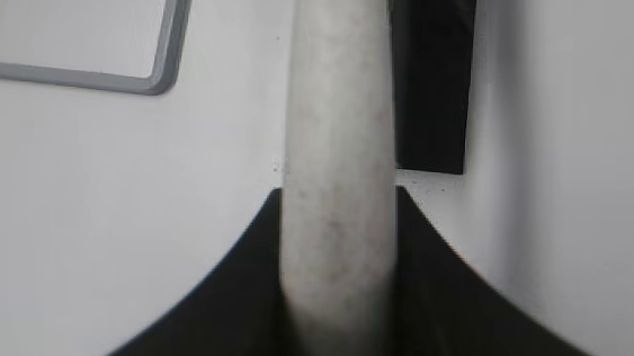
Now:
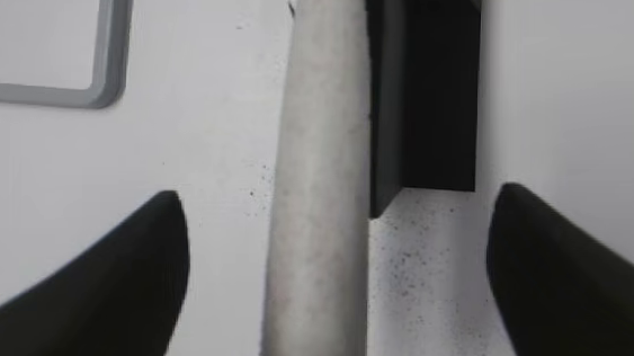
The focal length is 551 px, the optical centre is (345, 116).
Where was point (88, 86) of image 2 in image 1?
[148, 75]
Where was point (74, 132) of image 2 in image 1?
[133, 113]
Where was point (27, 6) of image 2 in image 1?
[104, 9]
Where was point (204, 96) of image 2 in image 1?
[243, 88]
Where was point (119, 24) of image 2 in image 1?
[178, 27]
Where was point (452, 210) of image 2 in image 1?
[442, 190]
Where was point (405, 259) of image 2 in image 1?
hidden
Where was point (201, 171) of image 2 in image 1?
[235, 150]
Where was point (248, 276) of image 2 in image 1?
hidden
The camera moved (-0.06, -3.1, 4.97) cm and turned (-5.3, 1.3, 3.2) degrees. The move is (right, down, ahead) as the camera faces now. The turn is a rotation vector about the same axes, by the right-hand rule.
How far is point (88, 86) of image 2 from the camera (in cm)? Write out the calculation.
In image 1: (148, 75)
Lens distortion: small
Without the rotation = (148, 75) rotated by (5.3, -1.3, -3.2) degrees = (128, 34)
Parallax in y = 34 - 86 = -52 px
Pixels from centre = 34 - 116 = -82 px
Depth = (focal length * move down - pixels from centre * move ahead) / parallax = (551 * (-3.1) - (-82) * 4.97) / (-52) = (-1708.1 - (-407.54)) / (-52) = -1300.56 / (-52) = 25.0 cm
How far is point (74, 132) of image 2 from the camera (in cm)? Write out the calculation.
In image 1: (133, 113)
Lens distortion: small
Without the rotation = (133, 113) rotated by (5.3, -1.3, -3.2) degrees = (116, 74)
Parallax in y = 74 - 132 = -58 px
Pixels from centre = 74 - 116 = -42 px
Depth = (focal length * move down - pixels from centre * move ahead) / parallax = (551 * (-3.1) - (-42) * 4.97) / (-58) = (-1708.1 - (-208.74)) / (-58) = -1499.36 / (-58) = 25.9 cm
